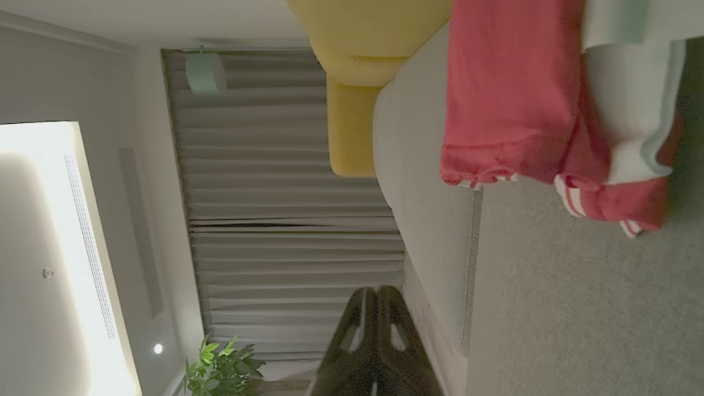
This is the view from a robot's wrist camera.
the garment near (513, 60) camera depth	0.6 ft
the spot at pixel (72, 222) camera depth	8.6 ft
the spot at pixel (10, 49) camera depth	7.9 ft
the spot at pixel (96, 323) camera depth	9.1 ft
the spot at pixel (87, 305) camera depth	8.8 ft
